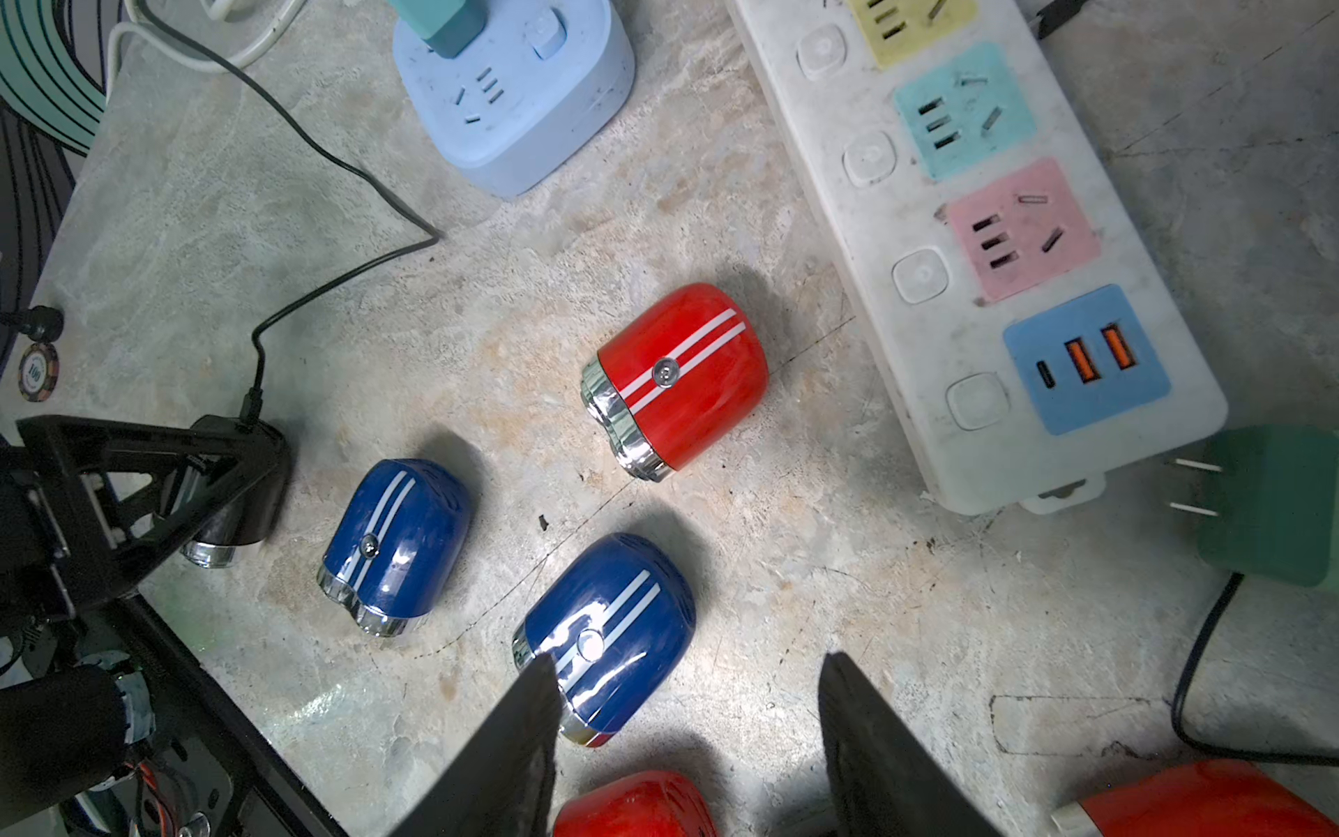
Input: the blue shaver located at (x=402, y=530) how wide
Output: It's about 5.4 centimetres across.
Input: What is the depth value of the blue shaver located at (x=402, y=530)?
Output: 20.7 centimetres or so.
